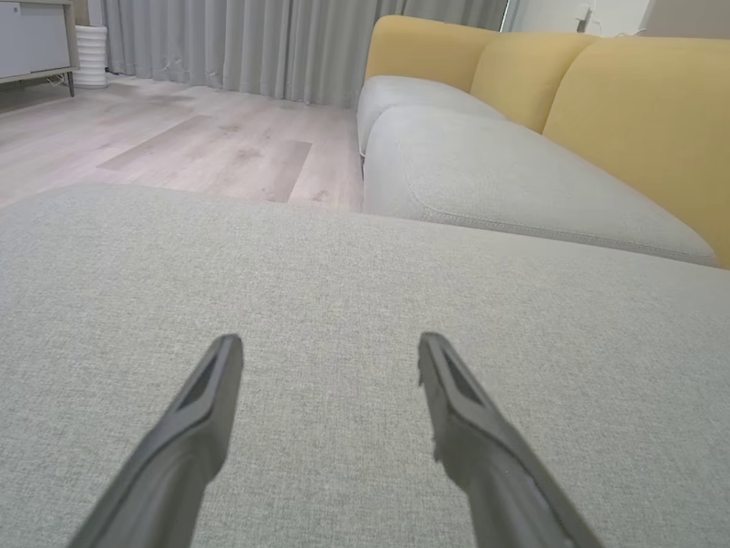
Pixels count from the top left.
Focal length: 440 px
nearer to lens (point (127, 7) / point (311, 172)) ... point (311, 172)
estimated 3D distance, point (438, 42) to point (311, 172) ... 1.35 metres
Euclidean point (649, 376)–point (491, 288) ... 0.13 metres
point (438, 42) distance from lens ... 2.71 metres
